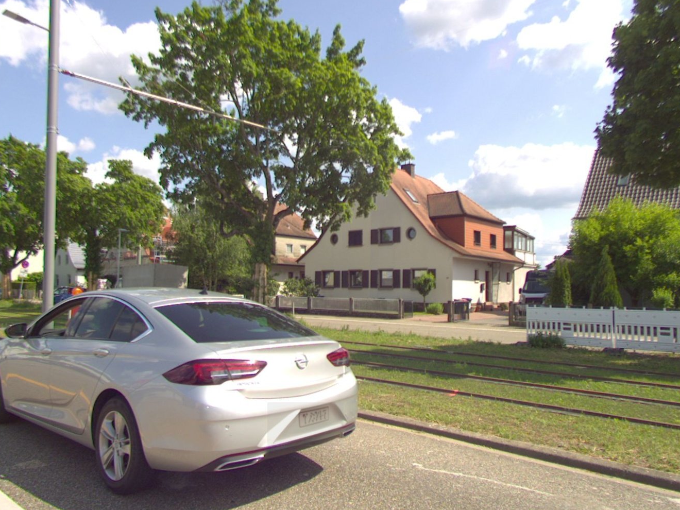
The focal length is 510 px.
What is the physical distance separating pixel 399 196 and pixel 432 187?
25.6ft

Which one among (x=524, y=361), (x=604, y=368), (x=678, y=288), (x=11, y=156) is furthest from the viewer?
(x=11, y=156)

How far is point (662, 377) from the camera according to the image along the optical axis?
9.62 meters

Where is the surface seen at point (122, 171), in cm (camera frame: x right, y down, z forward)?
(-1405, -520, 3285)

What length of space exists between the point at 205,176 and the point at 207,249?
1364 cm

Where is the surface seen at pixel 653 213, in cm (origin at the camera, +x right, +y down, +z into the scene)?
(1531, -198, 2573)

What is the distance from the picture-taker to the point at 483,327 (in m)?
22.9

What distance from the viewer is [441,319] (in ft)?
91.1

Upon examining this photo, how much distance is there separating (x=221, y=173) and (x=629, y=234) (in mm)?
19221

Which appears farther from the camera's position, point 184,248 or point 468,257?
point 184,248

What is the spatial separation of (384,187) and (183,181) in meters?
11.6

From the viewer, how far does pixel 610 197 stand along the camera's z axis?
31.1 metres

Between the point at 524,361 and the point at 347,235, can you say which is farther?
the point at 347,235

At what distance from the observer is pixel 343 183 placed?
23238mm

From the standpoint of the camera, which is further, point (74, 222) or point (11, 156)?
point (11, 156)

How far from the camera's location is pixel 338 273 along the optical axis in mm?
37255

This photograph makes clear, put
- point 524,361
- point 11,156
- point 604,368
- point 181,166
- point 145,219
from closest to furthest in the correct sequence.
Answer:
point 604,368 → point 524,361 → point 181,166 → point 145,219 → point 11,156

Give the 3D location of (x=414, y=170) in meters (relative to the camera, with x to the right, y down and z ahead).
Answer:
(5.59, -6.18, 39.00)

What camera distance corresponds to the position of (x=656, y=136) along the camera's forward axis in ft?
38.6

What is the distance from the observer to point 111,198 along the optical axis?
101ft

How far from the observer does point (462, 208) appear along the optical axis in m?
34.1

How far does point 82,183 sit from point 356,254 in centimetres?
1836

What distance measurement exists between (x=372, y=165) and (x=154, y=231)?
19638mm
